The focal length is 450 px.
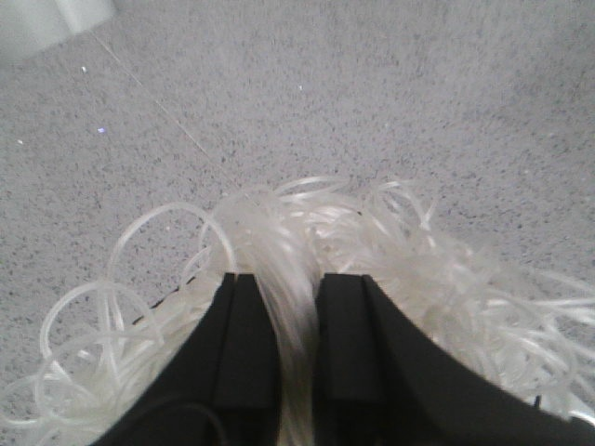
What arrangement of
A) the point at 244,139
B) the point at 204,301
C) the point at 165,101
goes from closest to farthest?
the point at 204,301 < the point at 244,139 < the point at 165,101

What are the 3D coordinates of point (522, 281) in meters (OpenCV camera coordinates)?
(0.121, 0.042, 0.248)

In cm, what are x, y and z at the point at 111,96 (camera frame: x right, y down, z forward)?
(-14.6, -8.3, 35.8)

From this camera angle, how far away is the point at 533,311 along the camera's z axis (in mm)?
234

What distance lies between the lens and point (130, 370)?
0.183m

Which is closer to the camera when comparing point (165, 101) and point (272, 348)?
point (272, 348)

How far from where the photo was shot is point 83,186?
30.6cm

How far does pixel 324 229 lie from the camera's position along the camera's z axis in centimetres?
18.1

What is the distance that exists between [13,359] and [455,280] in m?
0.225

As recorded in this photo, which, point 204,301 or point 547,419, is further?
point 204,301

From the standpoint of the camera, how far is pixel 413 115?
0.326m

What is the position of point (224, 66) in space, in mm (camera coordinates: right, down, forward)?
(-60, -110, 371)

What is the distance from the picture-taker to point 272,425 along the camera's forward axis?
0.253 feet

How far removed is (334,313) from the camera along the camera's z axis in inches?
3.87

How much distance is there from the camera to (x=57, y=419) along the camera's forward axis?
0.207 metres

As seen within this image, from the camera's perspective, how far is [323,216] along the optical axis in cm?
18.6

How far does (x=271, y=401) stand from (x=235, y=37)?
1.205ft

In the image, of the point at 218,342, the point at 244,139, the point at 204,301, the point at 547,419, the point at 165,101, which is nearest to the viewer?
the point at 547,419

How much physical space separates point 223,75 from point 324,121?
9.6 centimetres

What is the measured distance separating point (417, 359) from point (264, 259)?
0.177 ft

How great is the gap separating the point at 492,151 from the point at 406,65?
10.2cm

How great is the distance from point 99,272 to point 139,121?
0.409 feet

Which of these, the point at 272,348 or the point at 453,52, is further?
the point at 453,52
